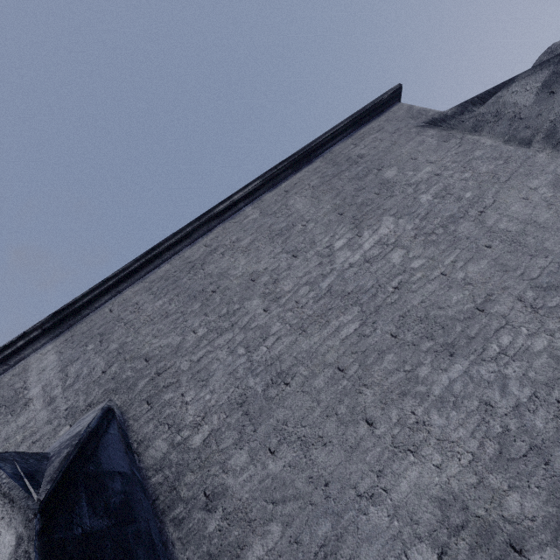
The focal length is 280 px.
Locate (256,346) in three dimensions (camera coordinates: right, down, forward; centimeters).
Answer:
(-26, 75, 316)

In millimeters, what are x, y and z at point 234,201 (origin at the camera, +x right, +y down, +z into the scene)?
(-752, -1282, 4582)

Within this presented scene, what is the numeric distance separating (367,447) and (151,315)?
299 centimetres

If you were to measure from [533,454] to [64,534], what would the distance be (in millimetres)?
3244

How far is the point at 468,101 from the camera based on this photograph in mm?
4527

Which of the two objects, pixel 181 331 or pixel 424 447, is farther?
pixel 181 331

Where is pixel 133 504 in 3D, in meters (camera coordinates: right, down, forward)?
(-1.21, 1.85, 2.31)

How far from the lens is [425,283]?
3.16 meters

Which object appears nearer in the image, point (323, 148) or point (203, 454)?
point (203, 454)

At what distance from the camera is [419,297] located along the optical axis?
308cm

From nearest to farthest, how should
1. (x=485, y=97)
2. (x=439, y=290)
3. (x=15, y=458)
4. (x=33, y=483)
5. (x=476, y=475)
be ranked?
(x=33, y=483) → (x=15, y=458) → (x=476, y=475) → (x=439, y=290) → (x=485, y=97)

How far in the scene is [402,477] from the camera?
2221 millimetres

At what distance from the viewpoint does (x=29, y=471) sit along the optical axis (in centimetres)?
184

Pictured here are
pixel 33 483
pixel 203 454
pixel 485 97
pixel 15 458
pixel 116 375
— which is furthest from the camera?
pixel 485 97

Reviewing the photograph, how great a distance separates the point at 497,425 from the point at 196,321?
317 cm

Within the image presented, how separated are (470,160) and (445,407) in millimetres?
3651

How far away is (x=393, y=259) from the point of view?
3.45m

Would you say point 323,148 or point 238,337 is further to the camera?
point 323,148

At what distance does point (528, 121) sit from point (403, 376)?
4283mm

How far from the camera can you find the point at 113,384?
10.8 ft

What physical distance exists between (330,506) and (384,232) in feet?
9.93

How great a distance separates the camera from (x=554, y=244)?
3100 mm

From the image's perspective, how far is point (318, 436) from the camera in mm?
2514
